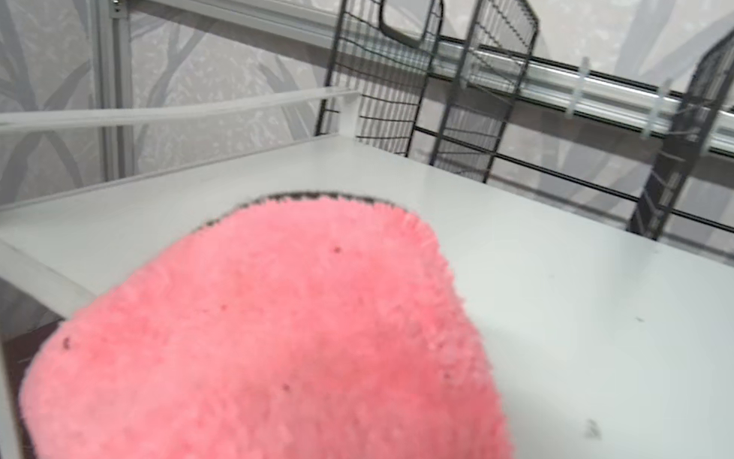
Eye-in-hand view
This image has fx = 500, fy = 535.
How far away does point (587, 278) sit from the point where this was shot, in centimetres? Just the number. 18.5
please estimate depth for point (139, 64)
Measure in centimetres. Just the number. 68.8
Which is further off, point (23, 274) or point (652, 289)? point (652, 289)
